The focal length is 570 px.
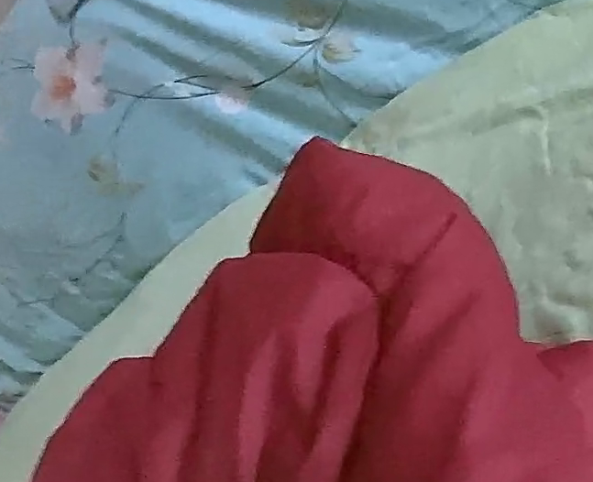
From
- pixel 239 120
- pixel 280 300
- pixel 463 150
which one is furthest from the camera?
pixel 239 120

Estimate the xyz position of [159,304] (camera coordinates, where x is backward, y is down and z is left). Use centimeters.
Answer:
(-59.4, 6.1, 14.7)

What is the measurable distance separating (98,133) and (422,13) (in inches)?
13.39

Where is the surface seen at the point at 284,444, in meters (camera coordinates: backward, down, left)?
(-0.134, 0.050, 0.004)

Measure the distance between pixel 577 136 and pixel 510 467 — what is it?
266 millimetres

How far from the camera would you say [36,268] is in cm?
69.3

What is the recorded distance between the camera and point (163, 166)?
58.8 centimetres

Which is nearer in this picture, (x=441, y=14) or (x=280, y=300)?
(x=280, y=300)

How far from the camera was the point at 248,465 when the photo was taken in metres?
0.136

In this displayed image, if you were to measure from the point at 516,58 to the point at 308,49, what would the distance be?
7.21 inches

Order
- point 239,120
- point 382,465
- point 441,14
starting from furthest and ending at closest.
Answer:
point 239,120 → point 441,14 → point 382,465

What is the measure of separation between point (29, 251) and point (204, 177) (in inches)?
10.71

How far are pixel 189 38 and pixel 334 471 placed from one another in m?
0.484

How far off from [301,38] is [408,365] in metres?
0.428

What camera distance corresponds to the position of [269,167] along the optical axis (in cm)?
57.4

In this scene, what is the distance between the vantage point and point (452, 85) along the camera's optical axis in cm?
45.2

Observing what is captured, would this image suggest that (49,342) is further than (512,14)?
Yes

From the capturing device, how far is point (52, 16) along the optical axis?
0.526m

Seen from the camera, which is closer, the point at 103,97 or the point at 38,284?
the point at 103,97

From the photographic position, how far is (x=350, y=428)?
128 mm

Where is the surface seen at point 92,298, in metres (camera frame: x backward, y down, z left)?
(-0.712, 0.059, 0.271)

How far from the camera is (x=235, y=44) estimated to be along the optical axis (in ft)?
1.679

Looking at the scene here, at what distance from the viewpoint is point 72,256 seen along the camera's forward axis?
672 millimetres
